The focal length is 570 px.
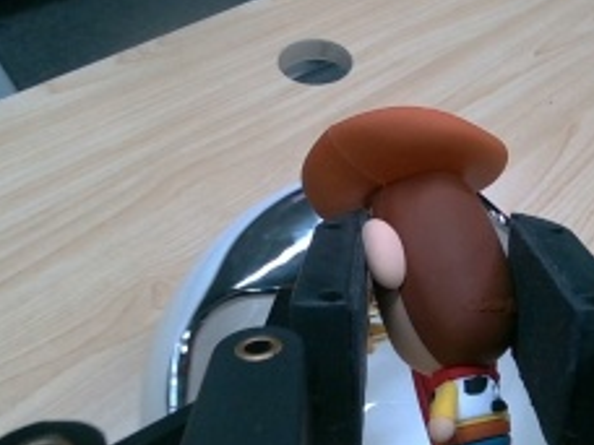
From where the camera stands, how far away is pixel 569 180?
309 millimetres

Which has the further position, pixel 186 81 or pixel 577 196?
pixel 186 81

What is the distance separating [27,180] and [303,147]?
0.483ft

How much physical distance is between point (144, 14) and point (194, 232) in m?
1.43

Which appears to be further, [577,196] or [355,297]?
[577,196]

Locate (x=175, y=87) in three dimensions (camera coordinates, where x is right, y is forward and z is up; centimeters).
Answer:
(-7.3, 36.8, 8.4)

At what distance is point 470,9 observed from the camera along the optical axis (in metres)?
0.42

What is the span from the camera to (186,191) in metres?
0.32

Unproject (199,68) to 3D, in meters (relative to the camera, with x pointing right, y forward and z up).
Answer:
(-0.061, 0.379, 0.099)

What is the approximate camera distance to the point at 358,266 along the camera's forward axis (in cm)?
9.0

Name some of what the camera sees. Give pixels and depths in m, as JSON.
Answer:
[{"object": "shiny metal bowl", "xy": [251, 258], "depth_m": 0.143}]

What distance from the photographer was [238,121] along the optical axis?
0.35m

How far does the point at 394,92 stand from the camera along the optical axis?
1.183ft

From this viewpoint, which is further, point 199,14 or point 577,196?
point 199,14

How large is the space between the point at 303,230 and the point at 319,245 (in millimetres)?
52

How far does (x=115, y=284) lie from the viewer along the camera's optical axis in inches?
11.05

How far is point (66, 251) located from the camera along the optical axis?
29.5cm

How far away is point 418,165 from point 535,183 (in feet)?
0.74
